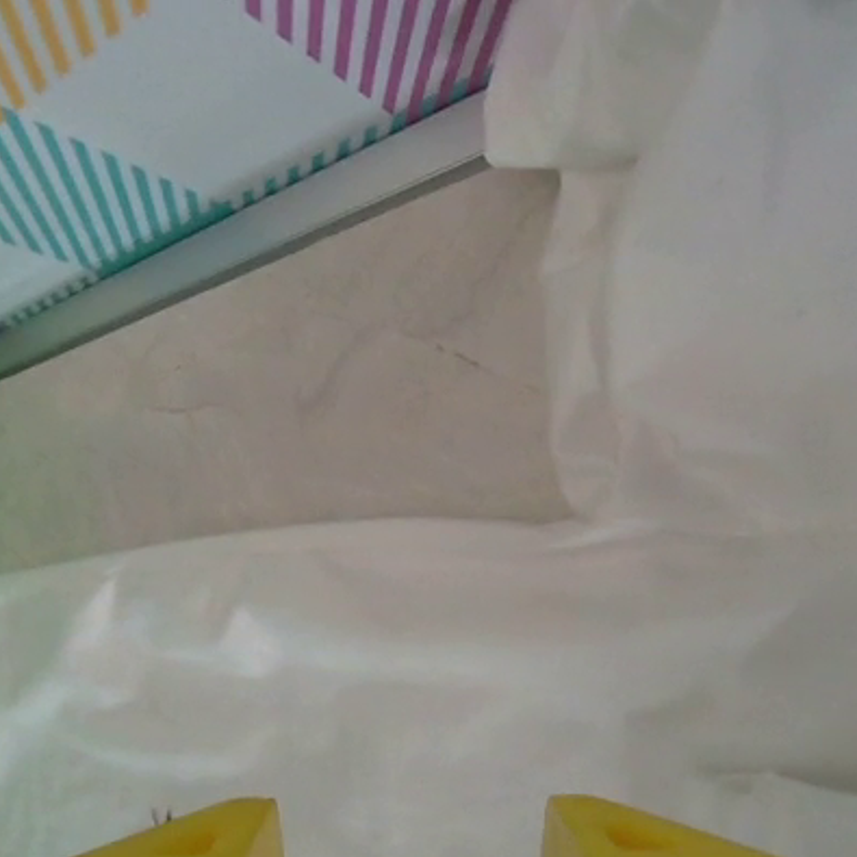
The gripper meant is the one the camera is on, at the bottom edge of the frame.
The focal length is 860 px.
The gripper's remaining advance to be level with the white cloth @ (365, 671) is 16.1 cm.
To be in line with the white cloth @ (365, 671), the fingertips should slide 1.2 cm left.
